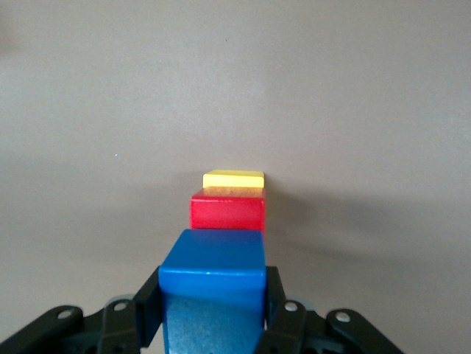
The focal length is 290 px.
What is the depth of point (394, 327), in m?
0.28
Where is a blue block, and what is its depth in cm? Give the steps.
Position in the image: (213, 273)
Edges: (161, 291), (264, 291)
Apparent span = 264 − 161 = 103 px
True span ≈ 4.9 cm
Depth = focal length × true span ÷ apparent span = 290 × 4.9 ÷ 103 = 13.8 cm
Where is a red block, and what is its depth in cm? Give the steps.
Position in the image: (236, 208)
Edges: (190, 208), (264, 209)
Apparent span = √((264 − 190)² + (209 − 208)²) = 74 px
True span ≈ 4.8 cm
Depth = focal length × true span ÷ apparent span = 290 × 4.8 ÷ 74 = 18.8 cm
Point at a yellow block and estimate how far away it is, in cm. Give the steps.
Position in the image: (218, 177)
Edges: (203, 178), (263, 178)
Apparent span = 263 − 203 = 60 px
True span ≈ 4.9 cm
Depth = focal length × true span ÷ apparent span = 290 × 4.9 ÷ 60 = 23.7 cm
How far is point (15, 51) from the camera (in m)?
0.28
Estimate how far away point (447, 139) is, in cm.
25.5
